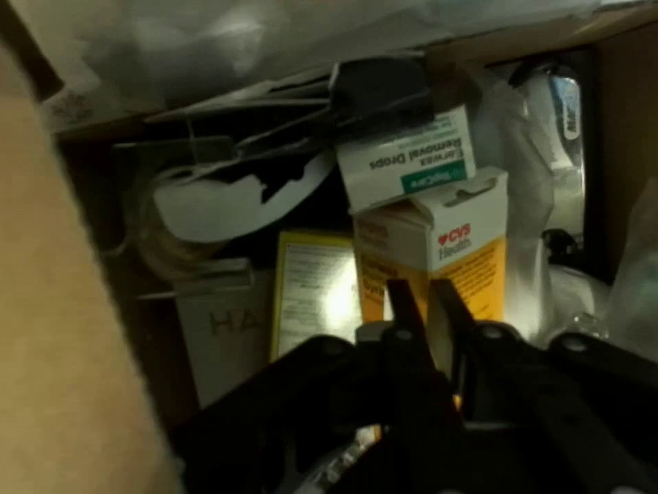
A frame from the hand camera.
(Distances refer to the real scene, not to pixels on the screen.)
* **range pixel (x=521, y=61) to pixel (x=550, y=398):** 7.4 inches
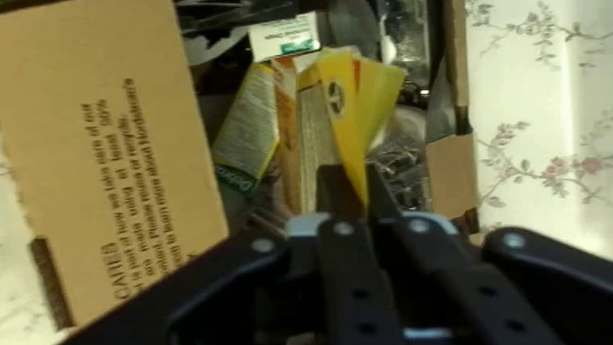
* **range pixel (x=351, y=103) to pixel (x=180, y=290):** 3.0 inches
